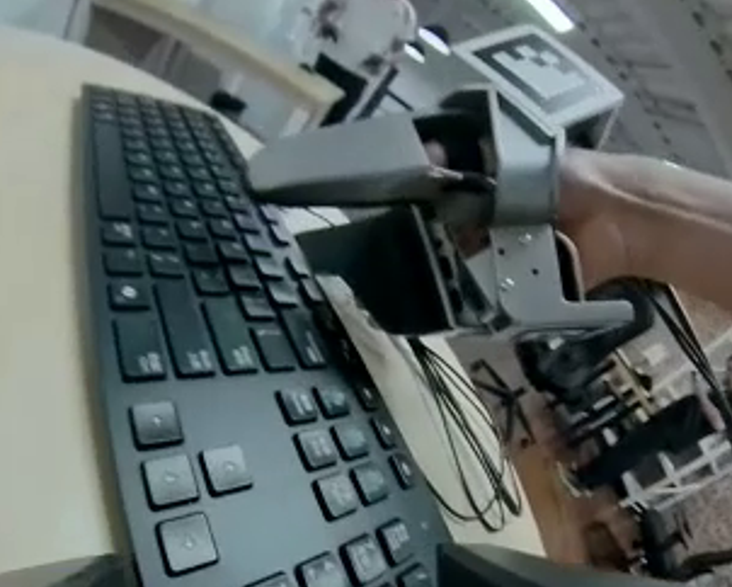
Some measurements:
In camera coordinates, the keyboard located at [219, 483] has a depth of 10.4 cm.
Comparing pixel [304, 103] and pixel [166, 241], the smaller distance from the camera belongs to pixel [166, 241].
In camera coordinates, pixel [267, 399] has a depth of 14.2 cm.
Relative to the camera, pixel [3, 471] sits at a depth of 6.8 cm.
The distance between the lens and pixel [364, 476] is 14.6 cm.
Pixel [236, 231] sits 21.4 cm from the camera.
